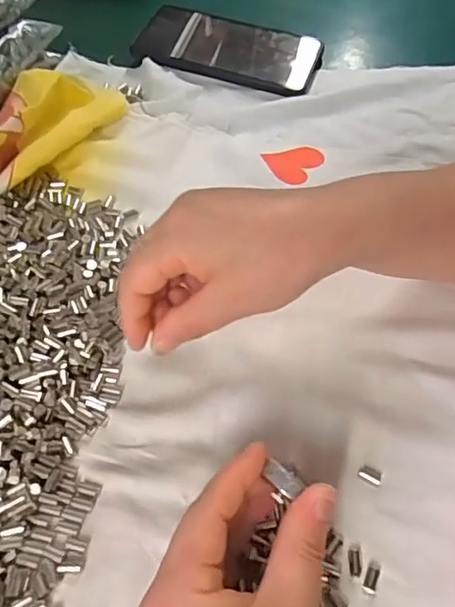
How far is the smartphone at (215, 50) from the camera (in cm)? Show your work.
Opposite edges: (139, 33), (317, 72)
Real size across the line of sight ≈ 16.4 cm
Size in pixels = √((317 − 139)² + (72 − 33)²) = 182 px
Focal length ≈ 570 px
Distance = focal length × real size ÷ size in pixels = 570 × 16.4 ÷ 182 = 51.4 cm
